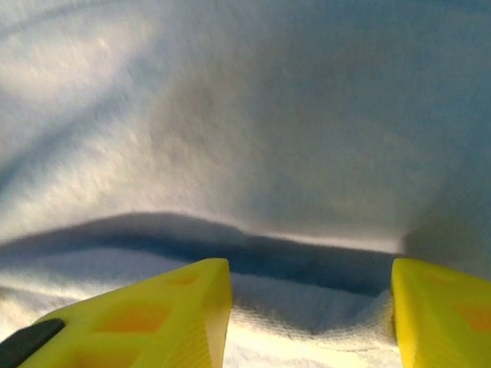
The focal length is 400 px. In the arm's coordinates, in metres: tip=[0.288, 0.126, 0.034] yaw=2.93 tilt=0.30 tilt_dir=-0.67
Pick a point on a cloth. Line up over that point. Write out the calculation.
Cloth: at (303, 87)
Where the gripper would land: (315, 264)
Error right in the picture: about -0.002 m
Error up in the picture: about 0.044 m
Picture right, in the arm's axes = (cos(yaw), sin(yaw)) = (cos(2.93), sin(2.93)) = (-0.978, 0.210)
Picture up, in the arm's axes = (-sin(yaw), cos(yaw)) = (-0.210, -0.978)
Move = error right * picture right + error up * picture up = -0.002 * (-0.978, 0.210) + 0.044 * (-0.210, -0.978) = (-0.007, -0.043) m
New position = tip + move = (0.288, 0.126) + (-0.007, -0.043) = (0.281, 0.083) m
Length of the move = sqrt((-0.007)^2 + (-0.043)^2) = 0.044 m
Lined up to begin with (within 0.02 m)? 0.044 >= 0.02, so no
